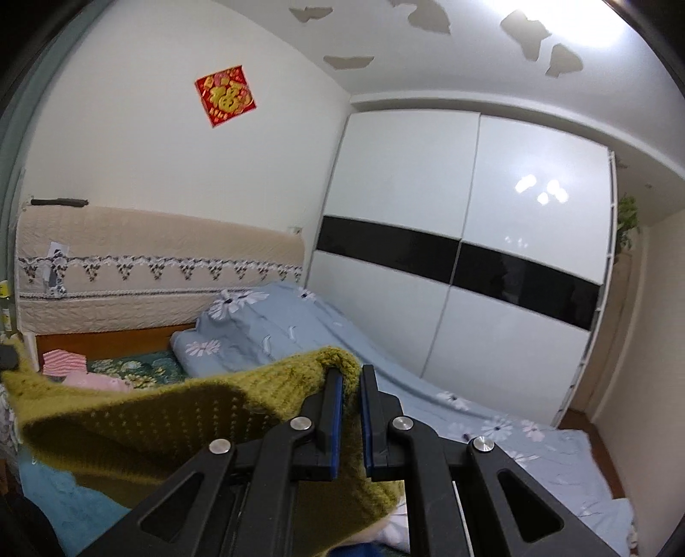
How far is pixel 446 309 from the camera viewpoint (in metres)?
1.45

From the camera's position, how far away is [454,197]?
1389mm

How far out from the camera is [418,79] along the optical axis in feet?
4.19

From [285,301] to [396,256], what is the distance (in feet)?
2.46

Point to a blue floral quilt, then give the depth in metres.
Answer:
(274, 330), 1.060 metres

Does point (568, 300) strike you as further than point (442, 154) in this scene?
No

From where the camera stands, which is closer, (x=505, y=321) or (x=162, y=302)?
(x=162, y=302)

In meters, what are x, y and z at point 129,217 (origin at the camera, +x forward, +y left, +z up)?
(0.770, 0.891, 0.338)

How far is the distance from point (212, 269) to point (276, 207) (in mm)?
615

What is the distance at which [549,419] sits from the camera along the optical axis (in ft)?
3.62

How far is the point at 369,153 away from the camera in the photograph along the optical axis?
65.69 inches

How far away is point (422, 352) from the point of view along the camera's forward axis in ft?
4.97

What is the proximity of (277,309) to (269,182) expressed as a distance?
0.81m

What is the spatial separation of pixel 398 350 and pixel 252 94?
5.825ft

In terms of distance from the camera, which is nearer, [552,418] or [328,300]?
[552,418]

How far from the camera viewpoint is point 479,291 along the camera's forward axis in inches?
53.07

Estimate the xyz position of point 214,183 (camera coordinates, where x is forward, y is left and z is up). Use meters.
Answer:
(1.149, 0.684, 0.603)

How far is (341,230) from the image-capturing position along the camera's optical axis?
5.939ft
